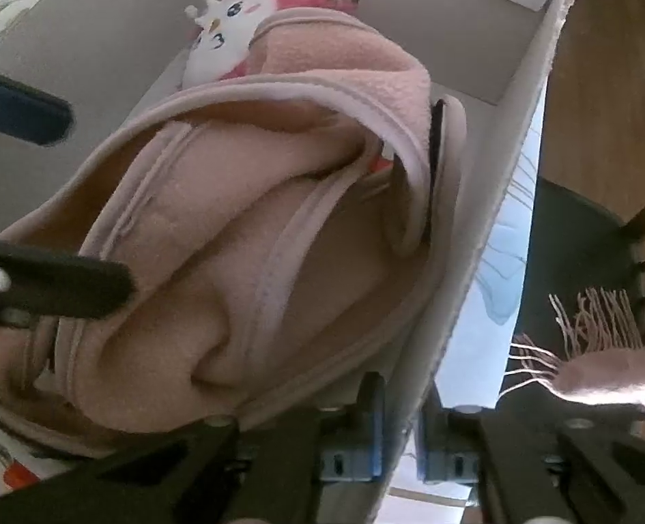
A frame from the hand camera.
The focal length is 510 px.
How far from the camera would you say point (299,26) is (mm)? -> about 156 millimetres
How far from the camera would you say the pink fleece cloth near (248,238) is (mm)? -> about 148 millimetres
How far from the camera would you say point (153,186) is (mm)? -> about 136 millimetres
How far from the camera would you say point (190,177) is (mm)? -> about 138 millimetres
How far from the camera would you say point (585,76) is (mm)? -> about 1281 millimetres
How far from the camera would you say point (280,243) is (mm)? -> about 147 millimetres
